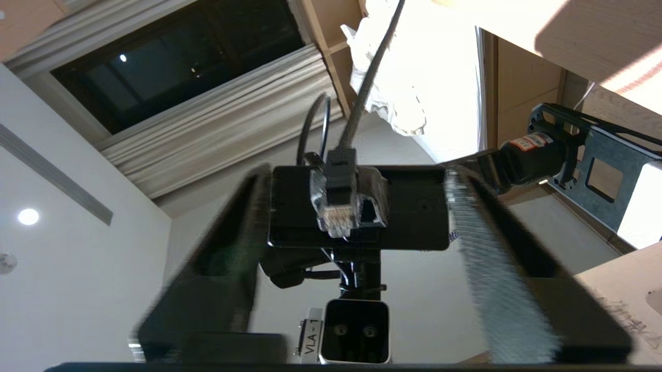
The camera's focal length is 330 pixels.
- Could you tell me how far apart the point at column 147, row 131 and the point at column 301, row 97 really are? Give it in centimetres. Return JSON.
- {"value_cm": 113.9}
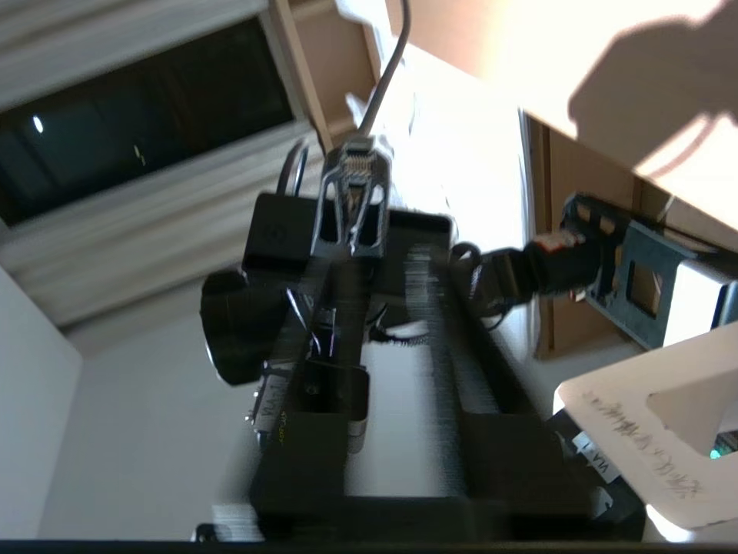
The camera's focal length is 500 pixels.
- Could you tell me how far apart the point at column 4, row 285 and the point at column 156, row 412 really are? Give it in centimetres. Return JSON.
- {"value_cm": 99.1}
